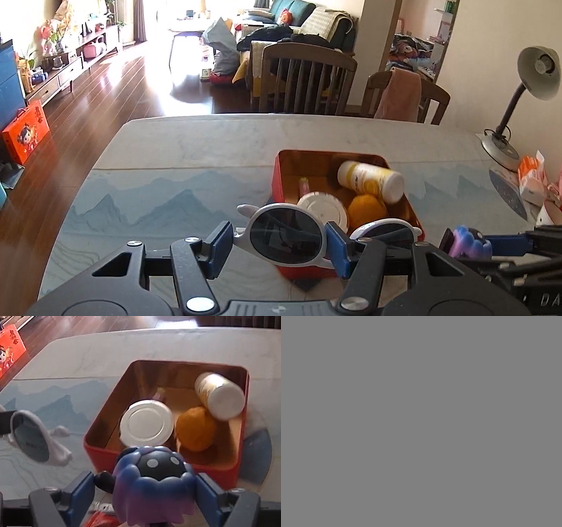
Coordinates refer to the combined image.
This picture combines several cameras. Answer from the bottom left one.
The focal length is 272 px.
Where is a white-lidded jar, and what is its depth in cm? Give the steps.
Location: (147, 421)
Edges: (119, 424), (174, 422)
Apparent size = sqrt((174 - 119)^2 + (424 - 422)^2) = 55 px
Physical size ≈ 7.0 cm
Distance = focal length * physical size / apparent size = 272 * 7.0 / 55 = 34.6 cm
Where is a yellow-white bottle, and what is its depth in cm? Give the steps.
Location: (219, 390)
Edges: (205, 407), (233, 382)
Apparent size = sqrt((233 - 205)^2 + (407 - 382)^2) = 38 px
Physical size ≈ 4.3 cm
Distance = focal length * physical size / apparent size = 272 * 4.3 / 38 = 30.8 cm
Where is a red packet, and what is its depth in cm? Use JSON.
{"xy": [100, 521], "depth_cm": 28.0}
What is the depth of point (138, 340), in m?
0.58
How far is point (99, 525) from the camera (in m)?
0.28
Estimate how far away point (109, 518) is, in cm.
28.3
